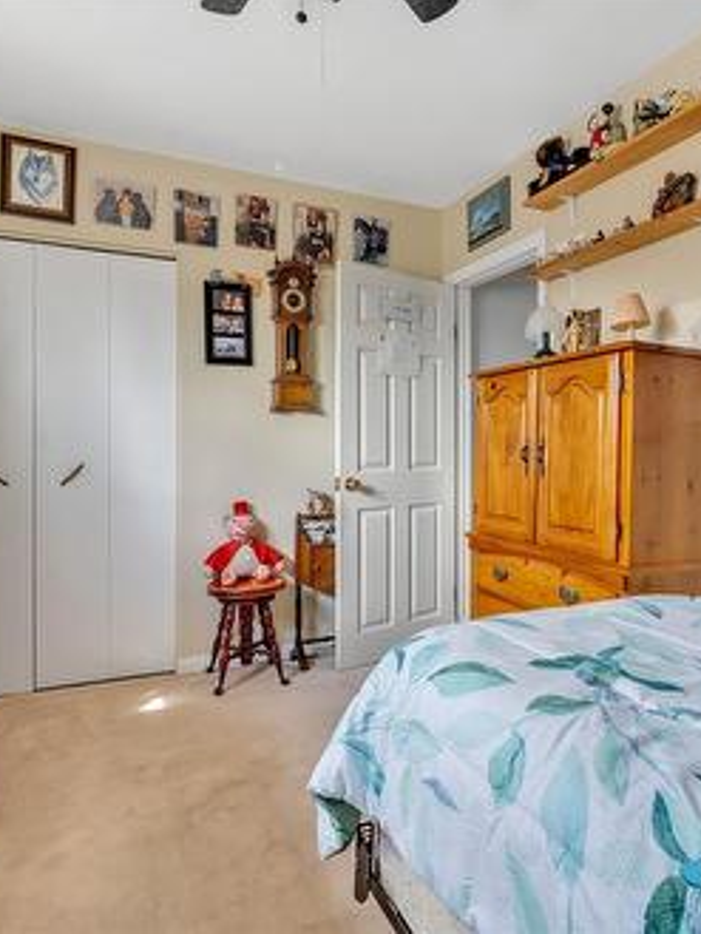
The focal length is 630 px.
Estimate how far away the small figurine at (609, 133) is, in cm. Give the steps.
Endpoints: (603, 103), (603, 154)
Real size ≈ 19.2 cm
Apparent size = 154 − 103 = 51 px
Distance = focal length × real size / apparent size = 630 × 19.2 / 51 = 237.2 cm
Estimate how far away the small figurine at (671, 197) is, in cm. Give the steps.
Endpoints: (651, 204), (697, 182)
Real size ≈ 16.9 cm
Apparent size = √((697 − 651)² + (204 − 182)²) = 51 px
Distance = focal length × real size / apparent size = 630 × 16.9 / 51 = 208.8 cm
